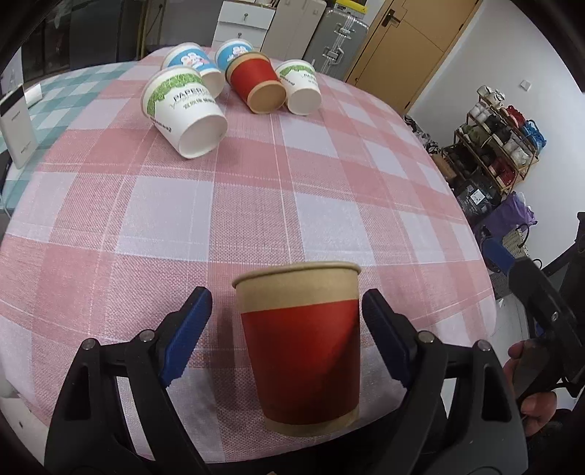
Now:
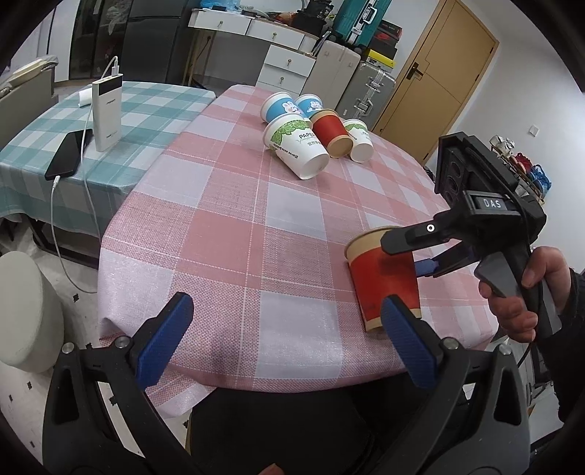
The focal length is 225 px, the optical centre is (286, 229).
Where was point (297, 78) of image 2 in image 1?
[256, 32]
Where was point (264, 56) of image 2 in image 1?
[217, 13]
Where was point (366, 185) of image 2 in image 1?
[307, 146]
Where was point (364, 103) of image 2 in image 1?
[334, 51]
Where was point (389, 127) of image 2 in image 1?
[365, 76]
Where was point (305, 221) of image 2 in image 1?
[177, 231]
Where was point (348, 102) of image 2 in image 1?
[316, 51]
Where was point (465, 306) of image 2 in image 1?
[454, 313]
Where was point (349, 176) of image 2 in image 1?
[280, 137]
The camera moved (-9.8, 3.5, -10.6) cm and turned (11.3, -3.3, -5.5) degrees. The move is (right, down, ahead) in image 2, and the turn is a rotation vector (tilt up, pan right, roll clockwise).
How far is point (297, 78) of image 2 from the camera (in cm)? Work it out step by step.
In image 1: (256, 32)
Lens distortion: too large to triangulate
Estimated depth ≈ 142.2 cm
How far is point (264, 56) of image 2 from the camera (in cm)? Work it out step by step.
In image 1: (217, 13)
Lens distortion: too large to triangulate
Estimated depth ≈ 161.6 cm
